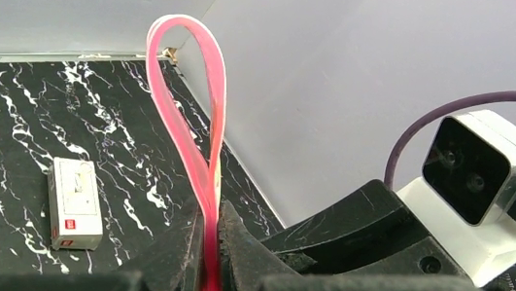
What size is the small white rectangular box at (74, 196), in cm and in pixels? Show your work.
True size ≈ 11.6 cm
Edges: (73, 160), (77, 248)
Size in pixels = √((77 - 73)² + (248 - 160)²) = 88 px
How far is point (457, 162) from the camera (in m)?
0.179
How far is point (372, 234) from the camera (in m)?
0.182
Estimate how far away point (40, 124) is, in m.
0.549
